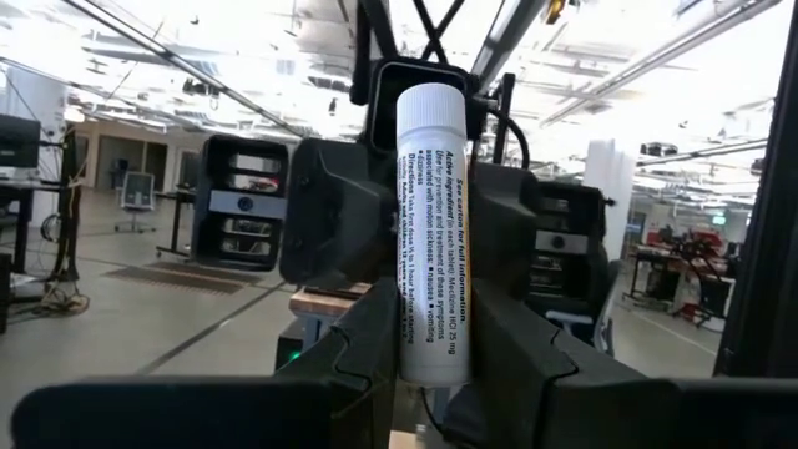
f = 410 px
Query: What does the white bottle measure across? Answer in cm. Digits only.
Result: 1.7
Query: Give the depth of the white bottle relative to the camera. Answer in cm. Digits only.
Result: 9.8
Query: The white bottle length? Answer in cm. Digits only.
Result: 7.5
